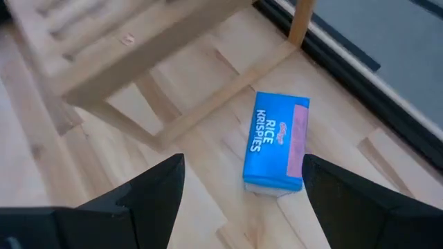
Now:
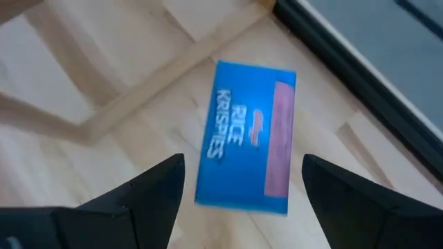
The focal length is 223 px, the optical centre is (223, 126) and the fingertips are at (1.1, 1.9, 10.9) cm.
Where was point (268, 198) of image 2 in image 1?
[289, 177]
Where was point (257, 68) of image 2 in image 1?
[282, 96]
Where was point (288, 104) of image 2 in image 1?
[303, 118]
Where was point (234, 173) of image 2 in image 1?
[266, 162]
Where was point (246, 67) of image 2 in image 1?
[275, 95]
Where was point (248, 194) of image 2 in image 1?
[275, 175]
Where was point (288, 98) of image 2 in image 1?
[304, 115]
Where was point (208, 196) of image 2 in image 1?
[251, 176]
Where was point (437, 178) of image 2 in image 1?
out of view
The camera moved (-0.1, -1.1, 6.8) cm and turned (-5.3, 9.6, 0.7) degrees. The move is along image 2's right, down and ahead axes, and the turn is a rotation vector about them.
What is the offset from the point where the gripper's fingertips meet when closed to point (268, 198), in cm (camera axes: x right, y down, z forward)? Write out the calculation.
Same point in image 1: (289, 177)
Lens distortion: small
Without the rotation = (289, 177) rotated by (5.3, -9.6, -0.7) degrees = (250, 154)
Parallax in y = 154 - 198 = -44 px
Pixels from centre = 154 - 126 = 28 px
Depth = (focal length × move down - pixels from centre × move ahead) / parallax = (223 × (-1.1) - 28 × 6.8) / (-44) = (-245.3 - 190.4) / (-44) = -435.7 / (-44) = 9.9 cm
Right of the camera = (x - centre x) × depth / focal length = (268 - 223) × 9.9 / 223 = 2.0 cm
Down from the camera = (y - centre y) × depth / focal length = (198 - 126) × 9.9 / 223 = 3.2 cm
Offset = (right, down, depth) - fingertips = (2.0, 3.2, 9.9) - (1.1, 1.9, 10.9) = (0.9, 1.3, -1.0) cm
If I closed now, would that point be between the fingertips? yes
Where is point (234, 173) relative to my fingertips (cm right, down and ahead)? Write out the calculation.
Same point in image 1: (266, 162)
Lens distortion: small
Without the rotation = (266, 162) rotated by (5.3, -9.6, -0.7) degrees = (228, 140)
Parallax in y = 140 - 173 = -33 px
Pixels from centre = 140 - 126 = 14 px
Depth = (focal length × move down - pixels from centre × move ahead) / parallax = (223 × (-1.1) - 14 × 6.8) / (-33) = (-245.3 - 95.2) / (-33) = -340.5 / (-33) = 10.3 cm
Right of the camera = (x - centre x) × depth / focal length = (234 - 223) × 10.3 / 223 = 0.5 cm
Down from the camera = (y - centre y) × depth / focal length = (173 - 126) × 10.3 / 223 = 2.2 cm
Offset = (right, down, depth) - fingertips = (0.5, 2.2, 10.3) - (1.1, 1.9, 10.9) = (-0.6, 0.3, -0.6) cm
If I closed now, would that point be between the fingertips? yes
